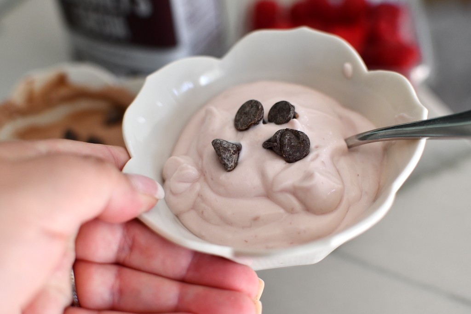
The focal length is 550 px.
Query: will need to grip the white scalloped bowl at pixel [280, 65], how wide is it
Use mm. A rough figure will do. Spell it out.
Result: One hundred fourteen millimetres.
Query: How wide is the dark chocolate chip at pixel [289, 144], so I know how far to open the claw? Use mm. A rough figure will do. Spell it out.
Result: Eleven millimetres.
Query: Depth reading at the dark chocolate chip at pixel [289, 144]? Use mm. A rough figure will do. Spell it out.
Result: One hundred eighty millimetres.
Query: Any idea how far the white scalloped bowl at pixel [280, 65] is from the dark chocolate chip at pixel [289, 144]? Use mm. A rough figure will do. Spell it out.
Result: Fifty-four millimetres.
